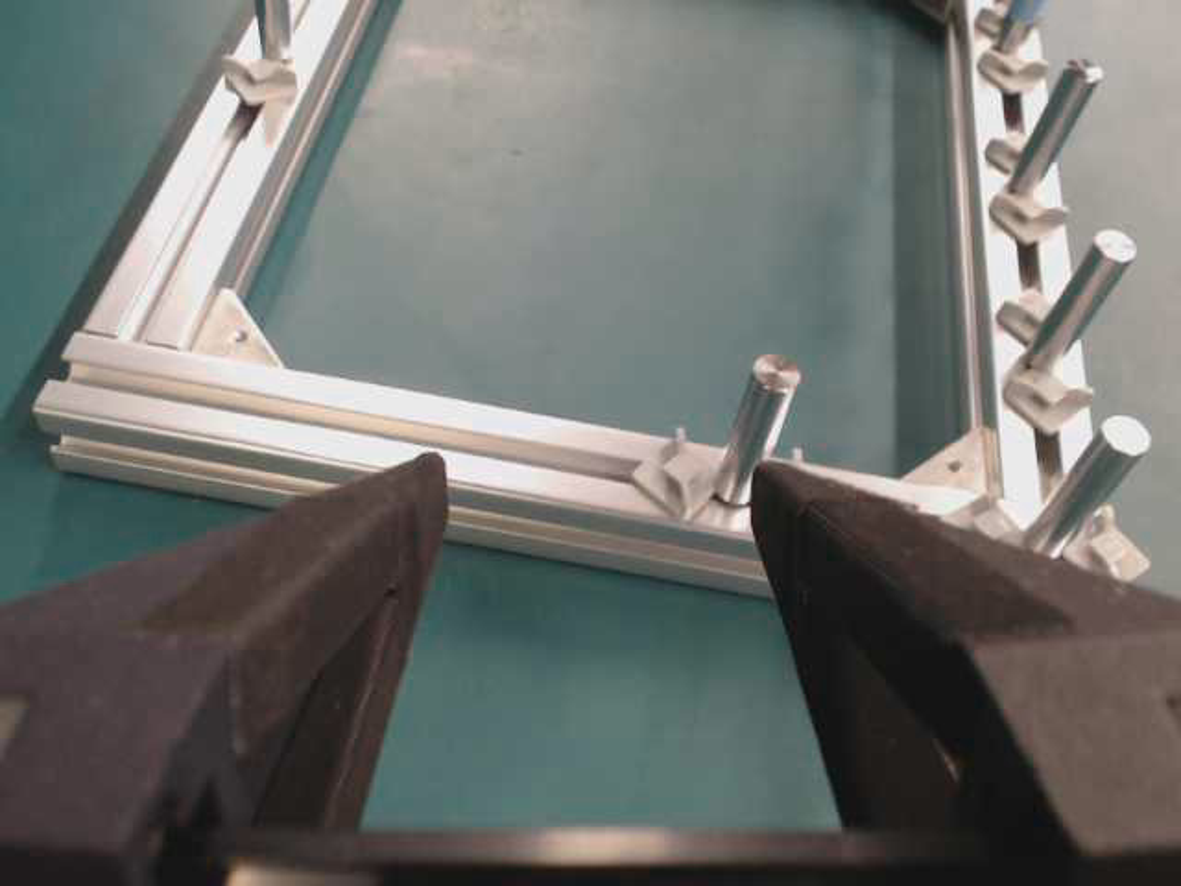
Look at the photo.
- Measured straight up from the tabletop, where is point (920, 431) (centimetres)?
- Its height is 0.0 centimeters.
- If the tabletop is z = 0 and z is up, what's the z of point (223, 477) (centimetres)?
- It's 1.6 centimeters up.
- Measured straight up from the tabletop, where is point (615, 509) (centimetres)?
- It's 3.3 centimeters up.
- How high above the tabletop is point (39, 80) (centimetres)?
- It's 0.0 centimeters up.
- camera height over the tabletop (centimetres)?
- It's 31.0 centimeters up.
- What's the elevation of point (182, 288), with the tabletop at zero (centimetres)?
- Its height is 2.9 centimeters.
